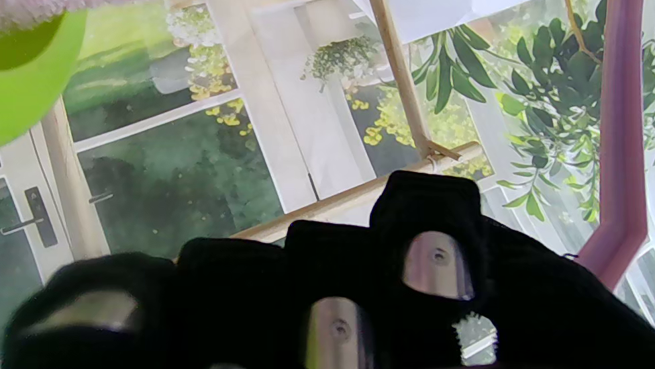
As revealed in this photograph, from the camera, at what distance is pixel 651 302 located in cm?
57.1

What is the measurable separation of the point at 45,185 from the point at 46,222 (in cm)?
4.5

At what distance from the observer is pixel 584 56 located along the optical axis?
579 millimetres

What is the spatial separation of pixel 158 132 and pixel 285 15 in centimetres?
22.8

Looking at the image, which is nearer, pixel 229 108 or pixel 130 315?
pixel 130 315

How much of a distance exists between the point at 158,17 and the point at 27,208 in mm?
285

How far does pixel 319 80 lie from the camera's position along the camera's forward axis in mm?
487

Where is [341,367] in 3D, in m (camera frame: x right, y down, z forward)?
(0.003, 0.035, 0.070)

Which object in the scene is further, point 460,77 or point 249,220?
point 460,77

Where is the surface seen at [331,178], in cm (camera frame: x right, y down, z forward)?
(0.4, -0.8, 47.7)

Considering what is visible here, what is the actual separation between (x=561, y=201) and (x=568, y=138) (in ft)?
0.326

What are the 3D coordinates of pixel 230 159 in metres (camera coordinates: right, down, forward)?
(-0.123, -0.031, 0.455)

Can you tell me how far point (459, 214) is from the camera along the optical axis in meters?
0.094

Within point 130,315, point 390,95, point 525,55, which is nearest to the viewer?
point 130,315

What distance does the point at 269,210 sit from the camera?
0.460 metres

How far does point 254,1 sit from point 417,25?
0.769 ft

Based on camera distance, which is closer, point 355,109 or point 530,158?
point 355,109

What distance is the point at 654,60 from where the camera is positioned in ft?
1.913

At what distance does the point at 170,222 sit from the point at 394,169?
294 millimetres

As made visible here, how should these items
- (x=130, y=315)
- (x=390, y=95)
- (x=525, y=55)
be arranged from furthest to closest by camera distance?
(x=525, y=55), (x=390, y=95), (x=130, y=315)

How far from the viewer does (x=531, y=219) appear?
54.8cm

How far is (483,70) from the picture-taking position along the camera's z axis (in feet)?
1.836

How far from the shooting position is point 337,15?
0.505 metres
